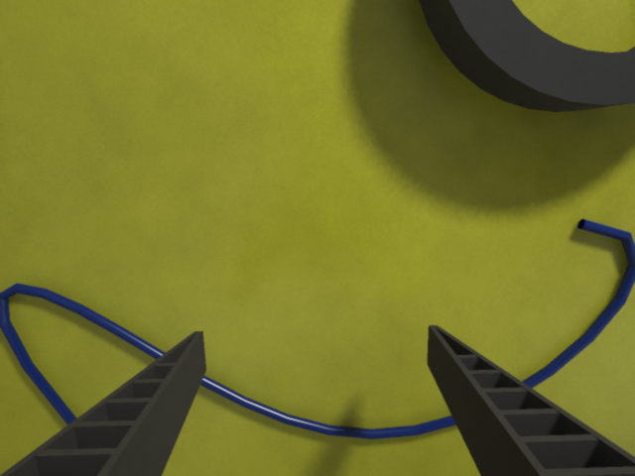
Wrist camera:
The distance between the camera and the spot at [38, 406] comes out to 16.8cm.
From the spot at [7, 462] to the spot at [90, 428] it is 13.9cm.
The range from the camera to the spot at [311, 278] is 15.3cm.
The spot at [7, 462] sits 17.4cm from the camera.
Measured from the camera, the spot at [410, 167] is 14.3cm away.
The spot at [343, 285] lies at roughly 15.3cm from the camera.
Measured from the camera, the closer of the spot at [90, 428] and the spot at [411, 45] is the spot at [90, 428].
